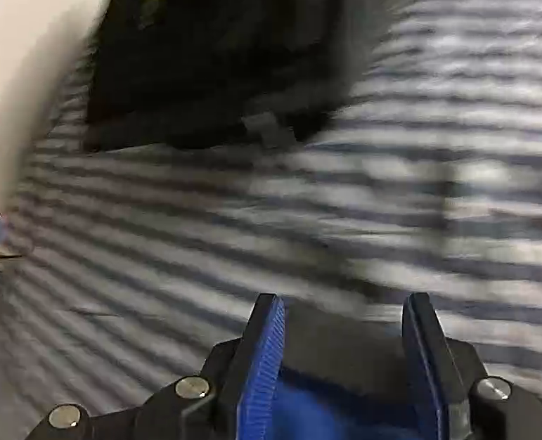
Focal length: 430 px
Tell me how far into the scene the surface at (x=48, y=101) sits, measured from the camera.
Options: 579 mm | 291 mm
579 mm
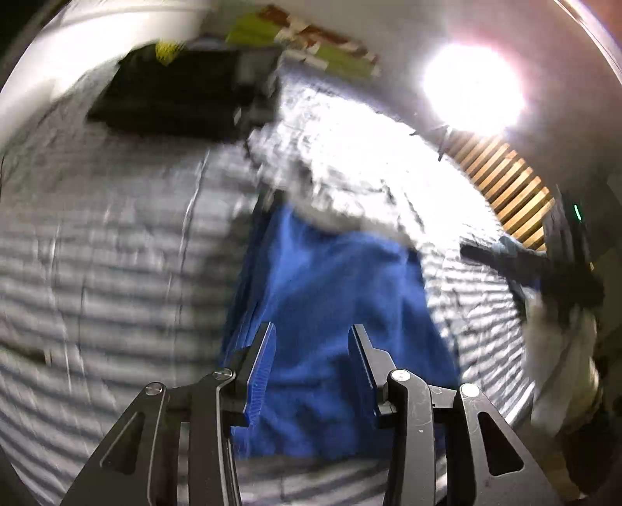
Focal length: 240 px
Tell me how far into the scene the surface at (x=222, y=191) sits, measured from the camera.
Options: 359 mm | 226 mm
226 mm
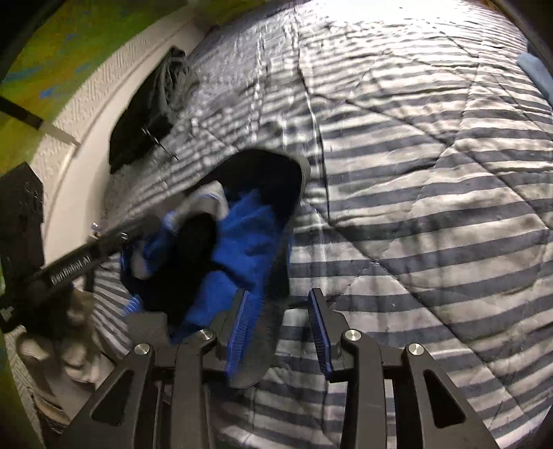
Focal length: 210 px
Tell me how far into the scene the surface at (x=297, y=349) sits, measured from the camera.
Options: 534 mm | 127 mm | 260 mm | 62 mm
127 mm
